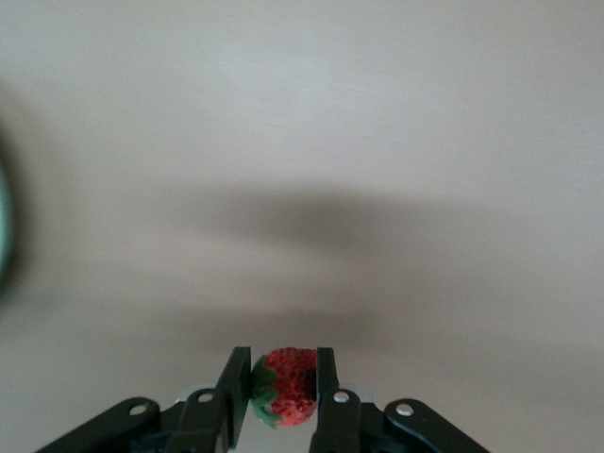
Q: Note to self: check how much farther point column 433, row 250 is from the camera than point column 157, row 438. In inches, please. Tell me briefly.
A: Roughly 4.6 inches farther from the camera.
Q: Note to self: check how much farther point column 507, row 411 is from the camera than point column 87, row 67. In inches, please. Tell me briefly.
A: Roughly 1.3 inches farther from the camera.
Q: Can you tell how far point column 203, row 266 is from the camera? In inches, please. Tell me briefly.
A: 9.1 inches, roughly.
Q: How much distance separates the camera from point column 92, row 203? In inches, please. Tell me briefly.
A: Roughly 8.9 inches.
